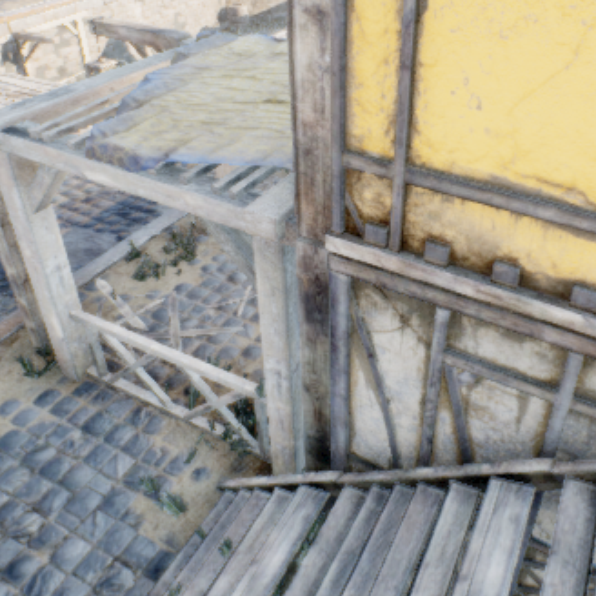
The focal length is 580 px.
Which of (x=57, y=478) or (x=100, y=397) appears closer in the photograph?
(x=57, y=478)

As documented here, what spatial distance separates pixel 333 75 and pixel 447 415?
2335 millimetres

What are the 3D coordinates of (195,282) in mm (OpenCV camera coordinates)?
(-1308, -282, 8215)

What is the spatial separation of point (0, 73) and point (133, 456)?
11361 millimetres

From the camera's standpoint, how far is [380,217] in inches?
130

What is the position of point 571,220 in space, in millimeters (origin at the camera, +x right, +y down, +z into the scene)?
(1330, -371, 2634)

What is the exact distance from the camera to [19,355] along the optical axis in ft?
24.3

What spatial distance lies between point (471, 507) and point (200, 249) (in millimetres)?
5895

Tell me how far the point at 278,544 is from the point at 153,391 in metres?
2.39

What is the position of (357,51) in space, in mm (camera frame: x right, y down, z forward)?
(295, -1246, 2760)

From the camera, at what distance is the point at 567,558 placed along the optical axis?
306 cm

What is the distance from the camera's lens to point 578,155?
2.45m

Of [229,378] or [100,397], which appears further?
[100,397]

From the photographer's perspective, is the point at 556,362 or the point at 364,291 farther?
the point at 364,291

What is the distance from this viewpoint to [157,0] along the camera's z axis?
945 inches

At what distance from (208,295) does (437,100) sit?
5.69m

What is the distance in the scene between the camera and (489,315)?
3193 mm

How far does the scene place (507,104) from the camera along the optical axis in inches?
98.1

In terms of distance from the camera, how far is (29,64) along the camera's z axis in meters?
19.1

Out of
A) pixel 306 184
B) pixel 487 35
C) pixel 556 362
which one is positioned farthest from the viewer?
pixel 306 184

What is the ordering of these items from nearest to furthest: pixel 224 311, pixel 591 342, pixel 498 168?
pixel 498 168
pixel 591 342
pixel 224 311

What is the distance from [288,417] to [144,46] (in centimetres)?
528

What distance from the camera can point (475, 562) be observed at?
3.40 m
